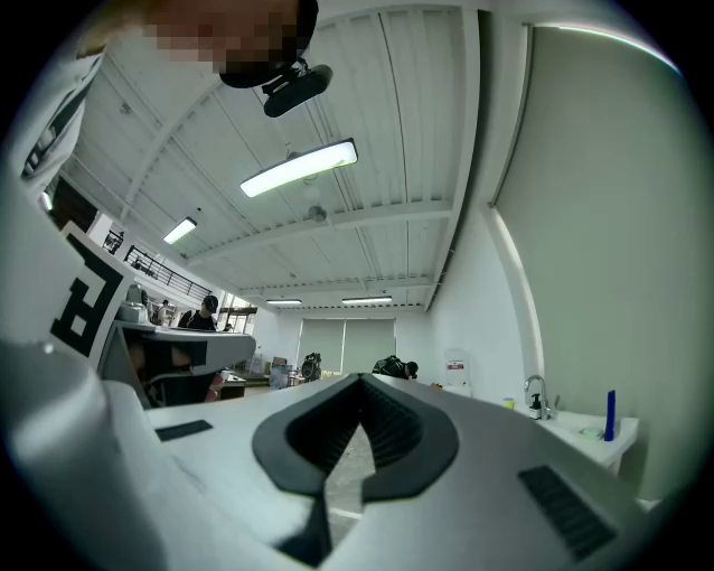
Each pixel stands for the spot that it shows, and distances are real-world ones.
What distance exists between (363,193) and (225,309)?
6498 millimetres

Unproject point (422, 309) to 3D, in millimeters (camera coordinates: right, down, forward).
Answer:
(2080, 759, 5138)

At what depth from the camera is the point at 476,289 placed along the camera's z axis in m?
1.696

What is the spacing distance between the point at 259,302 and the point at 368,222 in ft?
15.654

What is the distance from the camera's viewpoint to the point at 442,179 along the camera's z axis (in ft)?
5.191

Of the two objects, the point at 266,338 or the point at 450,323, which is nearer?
the point at 450,323

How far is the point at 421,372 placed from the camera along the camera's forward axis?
445.2 cm

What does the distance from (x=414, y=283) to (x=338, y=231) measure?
2.068m

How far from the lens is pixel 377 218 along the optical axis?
1.962 m

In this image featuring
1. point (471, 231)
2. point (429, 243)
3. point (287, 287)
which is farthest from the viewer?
point (287, 287)

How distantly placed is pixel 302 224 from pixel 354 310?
3894 millimetres

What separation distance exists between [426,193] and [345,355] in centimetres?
519.9

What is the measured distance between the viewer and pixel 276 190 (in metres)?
1.834

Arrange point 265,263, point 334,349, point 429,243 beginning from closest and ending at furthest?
point 429,243, point 265,263, point 334,349

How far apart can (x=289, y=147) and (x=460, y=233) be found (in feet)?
7.346

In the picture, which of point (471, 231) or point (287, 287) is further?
point (287, 287)

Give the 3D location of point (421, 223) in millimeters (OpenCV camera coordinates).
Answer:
(897, -874, 2216)

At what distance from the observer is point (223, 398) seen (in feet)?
5.474

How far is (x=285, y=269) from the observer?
3.590 m

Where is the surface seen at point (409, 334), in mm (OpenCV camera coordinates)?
(1621, 1512, 5016)

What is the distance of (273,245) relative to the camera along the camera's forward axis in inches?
111.52

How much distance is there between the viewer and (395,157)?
4.718 feet
